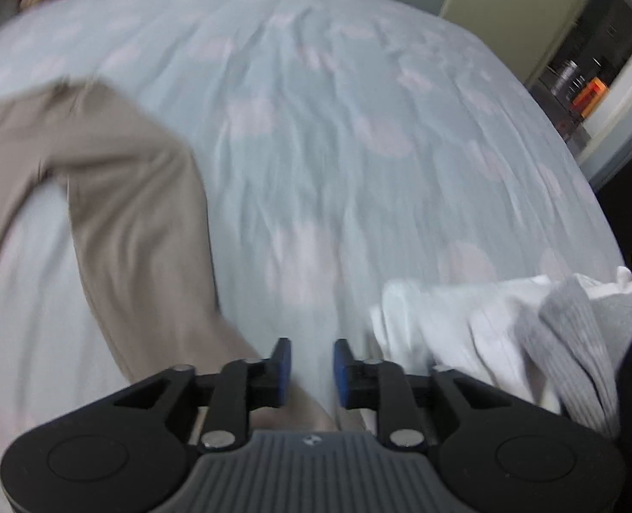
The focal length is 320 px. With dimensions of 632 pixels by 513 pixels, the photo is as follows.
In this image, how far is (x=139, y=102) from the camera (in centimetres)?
27.8

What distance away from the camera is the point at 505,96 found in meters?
0.488

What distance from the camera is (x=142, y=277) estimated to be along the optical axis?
0.648ft

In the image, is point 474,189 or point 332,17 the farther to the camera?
point 332,17

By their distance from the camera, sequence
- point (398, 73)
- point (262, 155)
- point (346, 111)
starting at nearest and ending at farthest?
point (262, 155) → point (346, 111) → point (398, 73)

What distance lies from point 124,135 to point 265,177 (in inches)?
5.91

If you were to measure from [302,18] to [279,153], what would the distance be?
0.384 m

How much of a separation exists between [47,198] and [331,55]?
15.46 inches

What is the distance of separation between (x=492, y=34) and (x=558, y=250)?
149.1cm

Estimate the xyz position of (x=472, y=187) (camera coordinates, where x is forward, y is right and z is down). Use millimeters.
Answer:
(313, 168, -76)

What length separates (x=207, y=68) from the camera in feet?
1.068

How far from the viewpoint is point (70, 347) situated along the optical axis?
162 millimetres

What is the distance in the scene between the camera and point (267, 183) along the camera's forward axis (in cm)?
25.7

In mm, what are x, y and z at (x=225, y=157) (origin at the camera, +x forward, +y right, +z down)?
(263, -78, -86)

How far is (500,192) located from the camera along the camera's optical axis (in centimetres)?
32.3

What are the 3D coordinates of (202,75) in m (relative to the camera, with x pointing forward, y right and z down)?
(0.317, -0.132, -0.213)

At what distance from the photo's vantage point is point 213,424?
6.0 centimetres

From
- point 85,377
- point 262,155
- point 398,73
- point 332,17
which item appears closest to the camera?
point 85,377

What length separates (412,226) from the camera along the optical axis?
0.873ft

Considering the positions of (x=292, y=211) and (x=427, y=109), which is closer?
(x=292, y=211)

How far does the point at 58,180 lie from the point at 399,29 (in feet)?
2.136

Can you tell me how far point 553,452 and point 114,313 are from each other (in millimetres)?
228

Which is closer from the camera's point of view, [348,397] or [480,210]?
[348,397]
